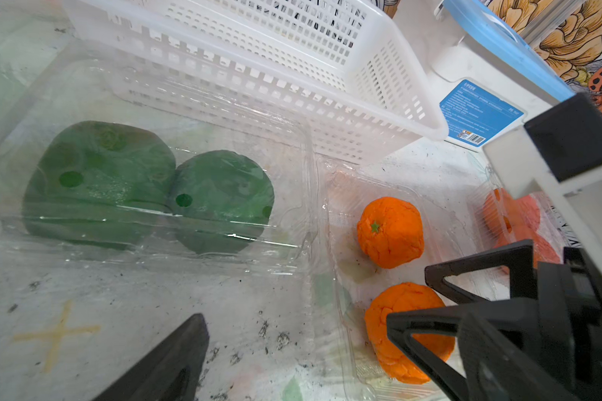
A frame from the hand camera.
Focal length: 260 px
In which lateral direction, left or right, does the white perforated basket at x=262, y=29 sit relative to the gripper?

Left for the white perforated basket at x=262, y=29.

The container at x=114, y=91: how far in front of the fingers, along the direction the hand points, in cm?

Still 16.4 centimeters.

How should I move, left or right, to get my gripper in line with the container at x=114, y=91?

Pretty sure it's left.

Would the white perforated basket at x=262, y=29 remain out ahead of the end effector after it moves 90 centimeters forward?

no

